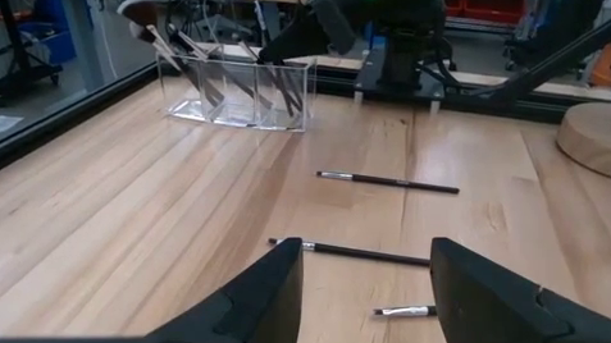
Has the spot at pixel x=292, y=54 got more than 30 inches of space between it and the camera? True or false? false
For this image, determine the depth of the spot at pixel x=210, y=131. 19.8 inches
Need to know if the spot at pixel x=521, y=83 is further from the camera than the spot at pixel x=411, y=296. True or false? true
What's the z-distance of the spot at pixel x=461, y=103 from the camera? 22.2 inches
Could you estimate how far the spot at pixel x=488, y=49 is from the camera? 136.9 inches
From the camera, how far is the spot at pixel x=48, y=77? 114.0 inches
